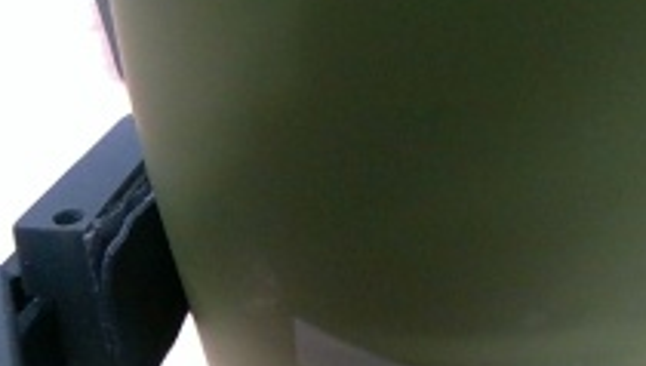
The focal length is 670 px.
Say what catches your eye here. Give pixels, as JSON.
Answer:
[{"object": "bottle", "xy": [546, 66]}]

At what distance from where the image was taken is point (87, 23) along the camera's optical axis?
316mm

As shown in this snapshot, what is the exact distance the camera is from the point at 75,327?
7.8cm

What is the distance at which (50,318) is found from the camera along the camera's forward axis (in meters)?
0.077

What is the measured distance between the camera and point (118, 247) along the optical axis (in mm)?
77

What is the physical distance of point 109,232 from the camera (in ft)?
0.253

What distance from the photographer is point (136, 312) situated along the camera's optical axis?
83 millimetres

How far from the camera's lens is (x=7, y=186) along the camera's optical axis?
9.89 inches

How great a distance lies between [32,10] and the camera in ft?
1.059

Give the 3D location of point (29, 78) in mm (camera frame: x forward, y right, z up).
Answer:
(290, -123, 45)

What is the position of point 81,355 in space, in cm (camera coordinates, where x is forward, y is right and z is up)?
(8.0, -2.7, -1.9)
